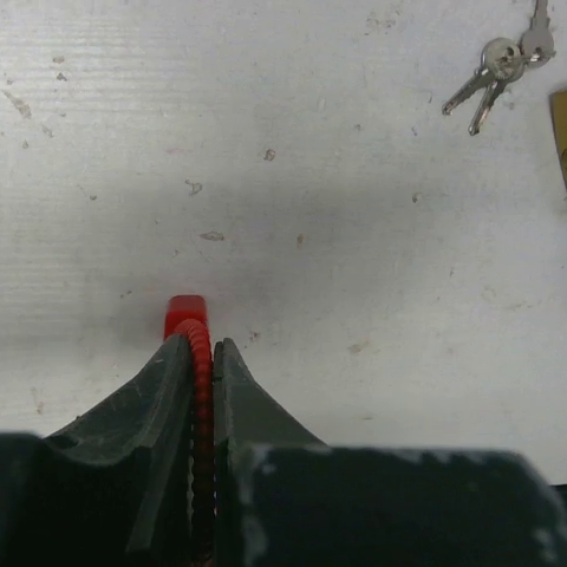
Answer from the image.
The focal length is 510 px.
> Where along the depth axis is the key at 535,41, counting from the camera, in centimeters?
23.9 cm.
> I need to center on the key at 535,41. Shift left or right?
Right.
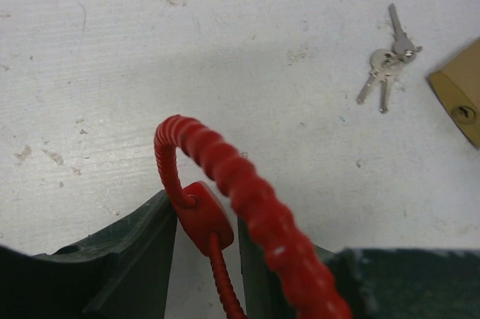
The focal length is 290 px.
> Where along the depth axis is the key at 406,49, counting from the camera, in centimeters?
19.9 cm.
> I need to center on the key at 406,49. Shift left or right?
Right.
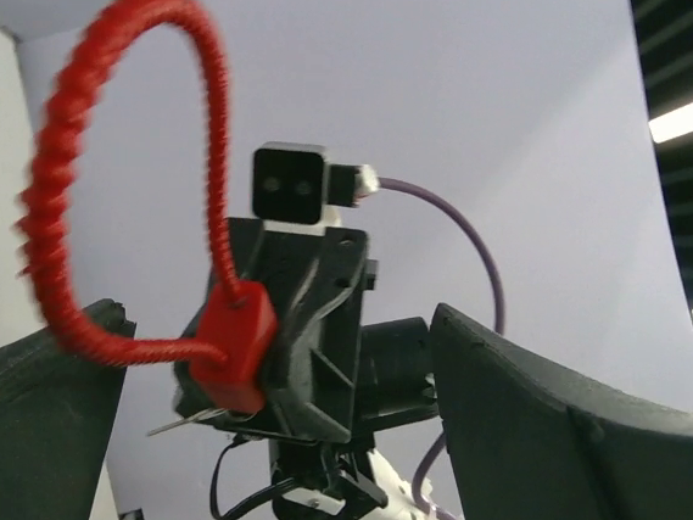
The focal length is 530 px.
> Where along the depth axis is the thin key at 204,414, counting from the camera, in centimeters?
20.7 cm.
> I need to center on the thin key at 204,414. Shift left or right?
Left.
